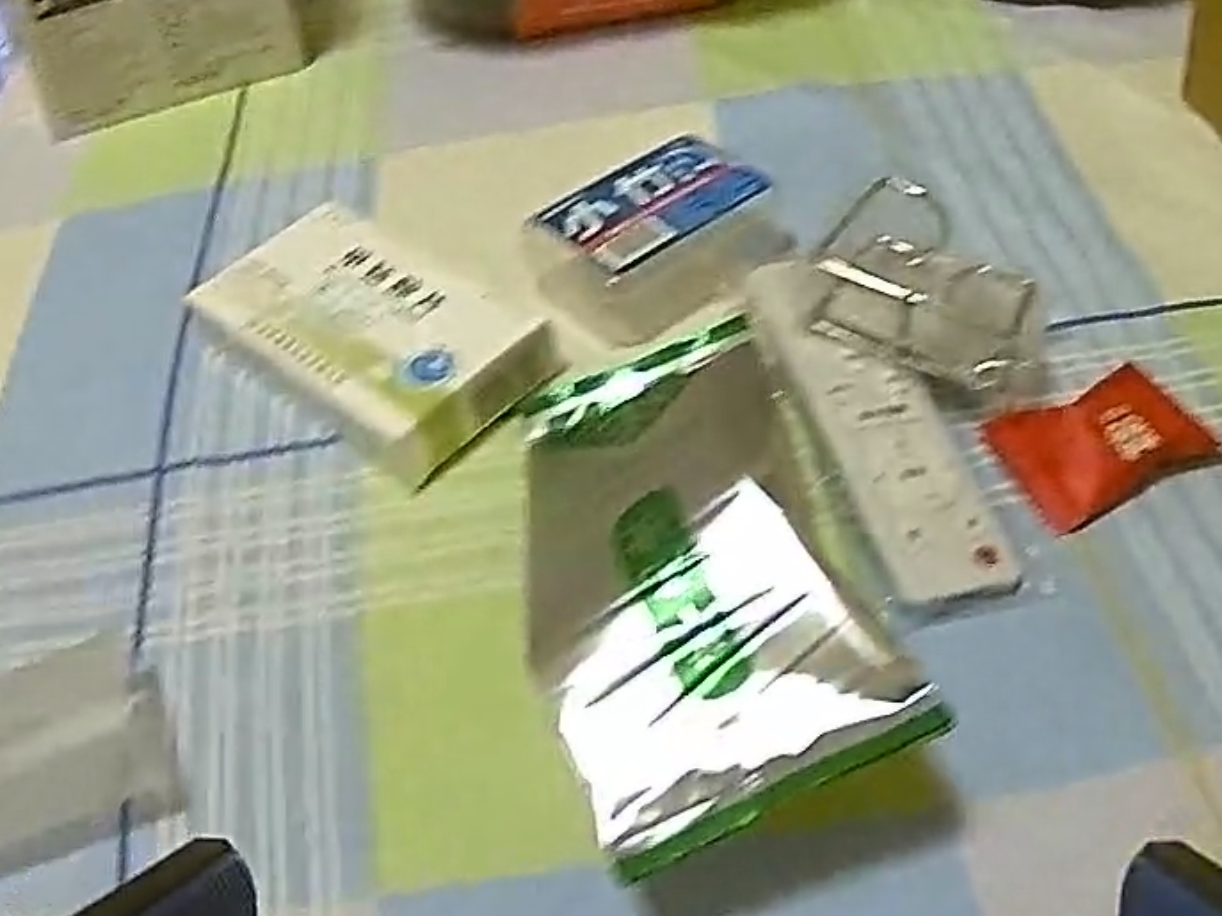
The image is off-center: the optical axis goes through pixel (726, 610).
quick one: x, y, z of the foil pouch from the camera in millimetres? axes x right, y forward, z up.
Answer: 2, 307, -28
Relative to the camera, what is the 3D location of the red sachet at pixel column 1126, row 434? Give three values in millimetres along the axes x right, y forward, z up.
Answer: 134, 396, 30
